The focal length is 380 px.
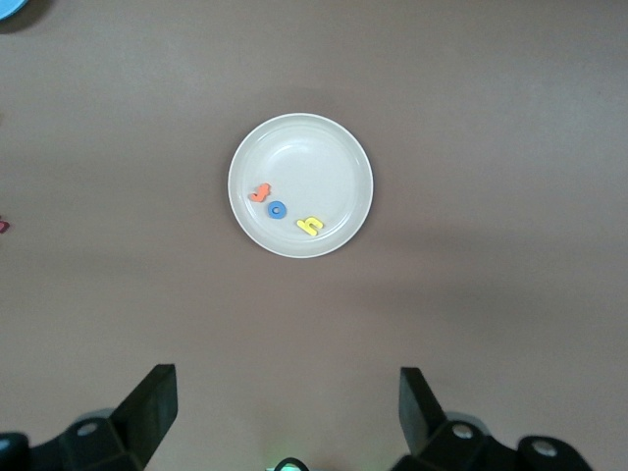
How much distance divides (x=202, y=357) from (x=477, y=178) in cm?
50.5

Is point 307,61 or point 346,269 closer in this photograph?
point 307,61

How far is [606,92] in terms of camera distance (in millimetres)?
511

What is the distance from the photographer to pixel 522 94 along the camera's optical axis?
51.1 centimetres

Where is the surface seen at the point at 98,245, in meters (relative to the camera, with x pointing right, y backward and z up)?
(-0.327, -0.566, -0.013)

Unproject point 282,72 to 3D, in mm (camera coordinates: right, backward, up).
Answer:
(-46, -504, 220)

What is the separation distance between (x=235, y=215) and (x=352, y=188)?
0.552ft

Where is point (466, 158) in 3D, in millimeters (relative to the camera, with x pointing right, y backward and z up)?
(211, -533, 111)

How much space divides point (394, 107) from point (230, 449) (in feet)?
2.05

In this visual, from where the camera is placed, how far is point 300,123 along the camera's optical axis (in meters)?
0.51

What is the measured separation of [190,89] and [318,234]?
0.865 ft

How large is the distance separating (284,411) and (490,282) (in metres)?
0.40

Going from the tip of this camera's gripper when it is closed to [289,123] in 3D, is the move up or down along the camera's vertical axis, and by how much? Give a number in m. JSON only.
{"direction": "up", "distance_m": 0.212}

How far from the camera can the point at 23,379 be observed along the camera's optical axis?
62.3 centimetres

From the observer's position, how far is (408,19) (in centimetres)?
48.8

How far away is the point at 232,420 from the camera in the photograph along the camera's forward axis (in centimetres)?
64.4

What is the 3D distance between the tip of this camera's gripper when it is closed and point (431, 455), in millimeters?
80

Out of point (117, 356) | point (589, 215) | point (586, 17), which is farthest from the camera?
point (117, 356)

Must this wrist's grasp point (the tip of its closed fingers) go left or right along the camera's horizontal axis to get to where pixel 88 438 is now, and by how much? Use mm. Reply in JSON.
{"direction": "left", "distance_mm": 51}

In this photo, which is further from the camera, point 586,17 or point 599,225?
point 599,225

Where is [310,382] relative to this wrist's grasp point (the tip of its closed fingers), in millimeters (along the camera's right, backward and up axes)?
(1, -461, -180)

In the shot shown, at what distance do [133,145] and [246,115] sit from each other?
16.5cm

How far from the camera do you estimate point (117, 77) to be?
50.6cm

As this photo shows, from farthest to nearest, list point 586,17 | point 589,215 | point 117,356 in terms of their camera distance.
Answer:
point 117,356 → point 589,215 → point 586,17

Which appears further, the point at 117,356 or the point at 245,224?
the point at 117,356

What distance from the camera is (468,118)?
51.9cm

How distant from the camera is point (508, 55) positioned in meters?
0.50
